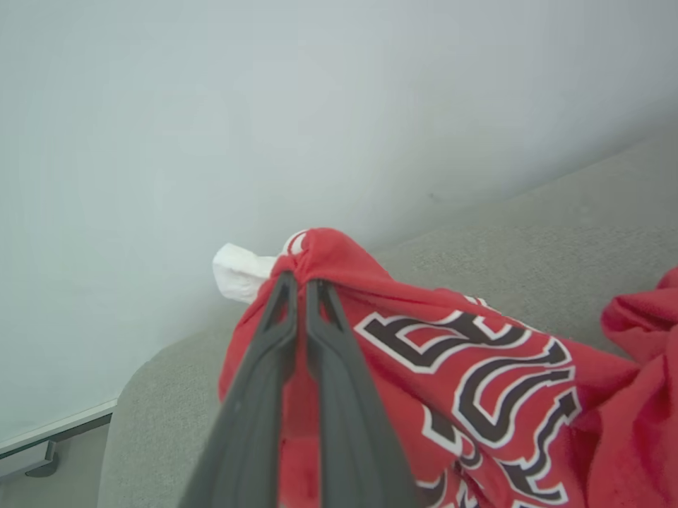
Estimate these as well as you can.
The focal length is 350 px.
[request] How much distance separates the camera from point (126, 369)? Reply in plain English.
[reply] The depth is 24 in.
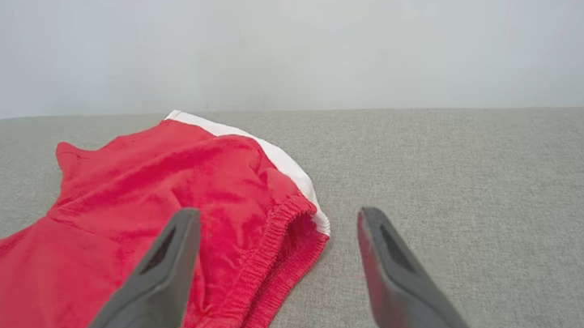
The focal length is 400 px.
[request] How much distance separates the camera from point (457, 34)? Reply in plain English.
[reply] The depth is 21 in.
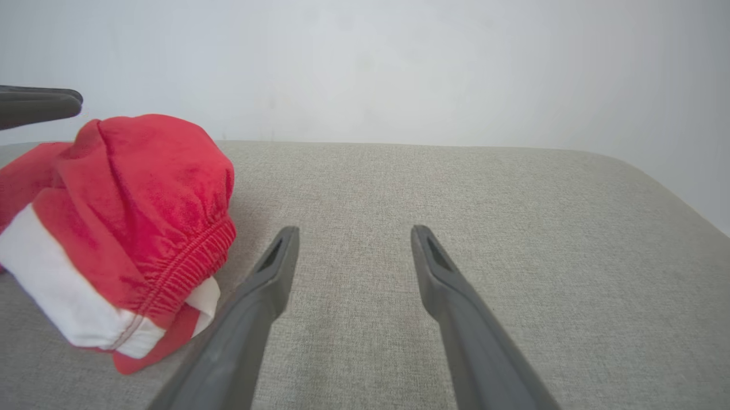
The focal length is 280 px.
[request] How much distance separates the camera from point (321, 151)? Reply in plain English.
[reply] The depth is 14 in.
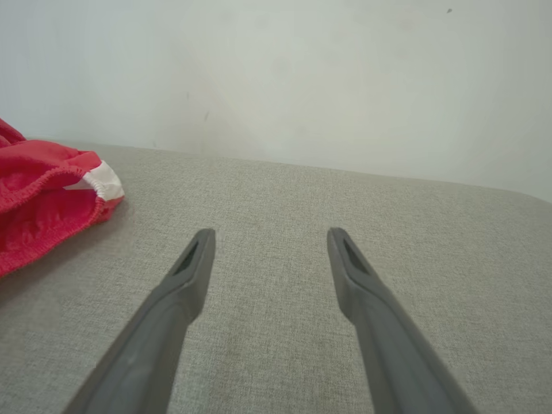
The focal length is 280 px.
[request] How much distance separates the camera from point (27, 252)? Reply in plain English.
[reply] The depth is 7 in.
